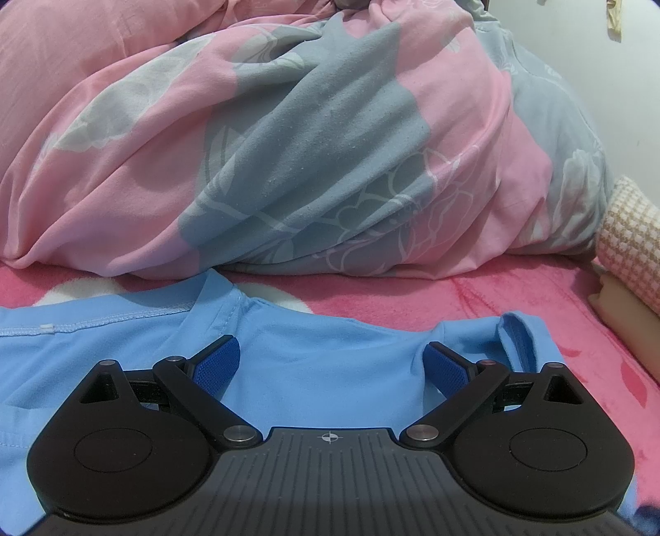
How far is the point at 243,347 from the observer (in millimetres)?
148

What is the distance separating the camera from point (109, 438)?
5.1cm

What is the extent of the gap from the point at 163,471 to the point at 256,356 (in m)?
0.099

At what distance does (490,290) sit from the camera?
24.0 cm

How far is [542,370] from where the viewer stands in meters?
0.083

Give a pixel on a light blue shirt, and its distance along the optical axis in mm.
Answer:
[322, 363], 147 mm

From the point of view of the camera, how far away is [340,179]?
15.8cm

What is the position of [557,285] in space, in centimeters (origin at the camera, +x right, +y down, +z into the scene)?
(25.0, 1.5, 27.4)

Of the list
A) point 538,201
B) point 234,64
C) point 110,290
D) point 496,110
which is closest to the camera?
point 234,64

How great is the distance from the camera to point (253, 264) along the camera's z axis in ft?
0.603

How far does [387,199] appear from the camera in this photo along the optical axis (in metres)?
0.172

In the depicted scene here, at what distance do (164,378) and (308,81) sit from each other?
0.464 ft

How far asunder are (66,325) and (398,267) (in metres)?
0.225

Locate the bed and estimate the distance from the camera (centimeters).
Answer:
[474, 300], 22.3 centimeters

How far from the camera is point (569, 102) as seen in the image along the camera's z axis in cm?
27.2

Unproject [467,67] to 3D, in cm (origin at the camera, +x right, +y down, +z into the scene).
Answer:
(10.5, -15.5, 18.0)

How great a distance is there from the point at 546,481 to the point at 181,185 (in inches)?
6.99

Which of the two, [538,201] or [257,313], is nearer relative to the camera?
[257,313]
